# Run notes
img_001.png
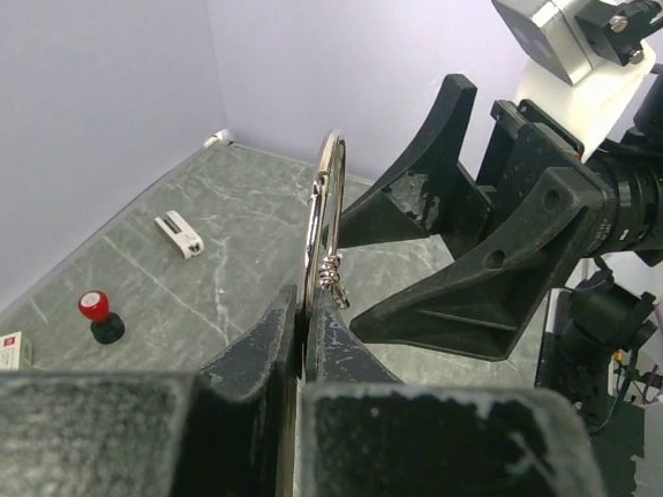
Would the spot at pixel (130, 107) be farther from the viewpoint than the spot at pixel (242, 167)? no
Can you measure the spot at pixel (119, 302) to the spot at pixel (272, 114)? Approximately 0.49 m.
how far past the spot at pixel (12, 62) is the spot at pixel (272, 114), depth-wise My estimate is 0.37 m.
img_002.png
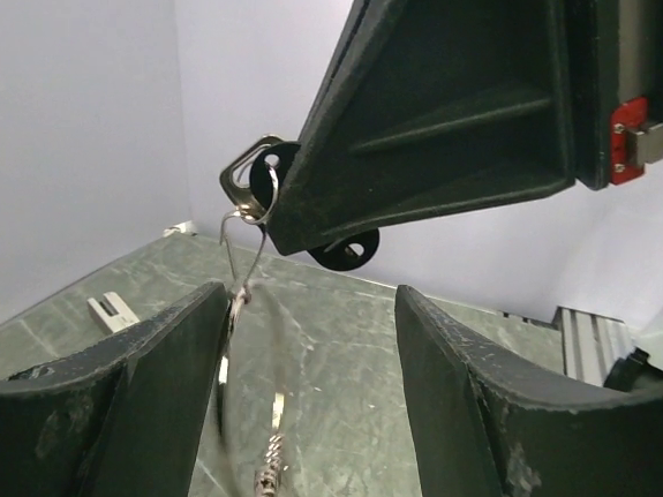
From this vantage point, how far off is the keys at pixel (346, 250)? Roughly 0.14 m.
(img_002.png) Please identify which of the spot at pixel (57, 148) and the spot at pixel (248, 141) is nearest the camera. The spot at pixel (57, 148), by the look of it.
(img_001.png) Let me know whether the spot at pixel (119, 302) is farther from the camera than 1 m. no
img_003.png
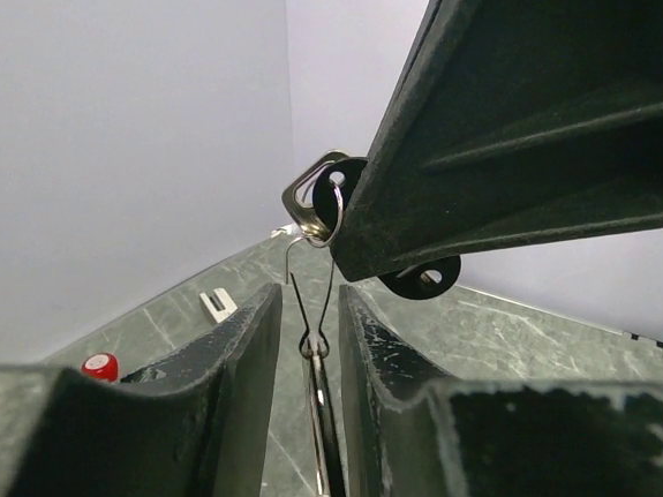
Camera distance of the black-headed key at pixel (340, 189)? Maybe 0.11 m.
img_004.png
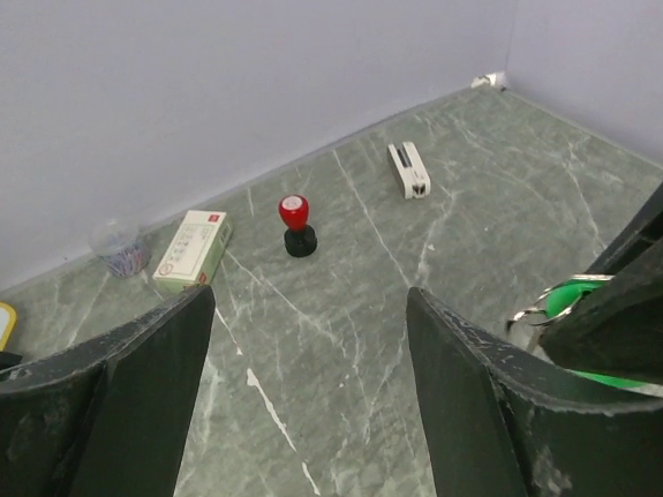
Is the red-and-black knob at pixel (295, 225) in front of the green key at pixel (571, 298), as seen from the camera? no
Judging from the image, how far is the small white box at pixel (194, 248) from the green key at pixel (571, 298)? Estimated: 0.49 m.
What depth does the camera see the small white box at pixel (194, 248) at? 0.55 m.
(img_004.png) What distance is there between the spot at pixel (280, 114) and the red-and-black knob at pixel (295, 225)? I get 0.22 m.
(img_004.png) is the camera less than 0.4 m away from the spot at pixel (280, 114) no
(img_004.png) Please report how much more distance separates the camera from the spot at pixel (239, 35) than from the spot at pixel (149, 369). 0.46 m behind.
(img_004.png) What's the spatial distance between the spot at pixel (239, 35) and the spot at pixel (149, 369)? 0.55 m
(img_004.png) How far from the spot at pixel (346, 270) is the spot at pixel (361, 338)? 0.10 m or so.
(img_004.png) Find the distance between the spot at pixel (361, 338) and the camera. Roughly 0.48 m from the viewpoint.
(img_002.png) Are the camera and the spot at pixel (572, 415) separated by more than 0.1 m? no
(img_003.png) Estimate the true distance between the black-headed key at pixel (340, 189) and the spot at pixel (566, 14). Looks like 0.06 m.
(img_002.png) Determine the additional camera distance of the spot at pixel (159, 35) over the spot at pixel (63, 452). Depth difference is 0.68 m.
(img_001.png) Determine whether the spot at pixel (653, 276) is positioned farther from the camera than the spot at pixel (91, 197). no
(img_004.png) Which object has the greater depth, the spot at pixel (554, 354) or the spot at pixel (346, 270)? It would be the spot at pixel (346, 270).
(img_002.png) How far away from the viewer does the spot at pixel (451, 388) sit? The depth is 0.09 m.
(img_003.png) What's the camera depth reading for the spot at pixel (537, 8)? 0.08 m or so.
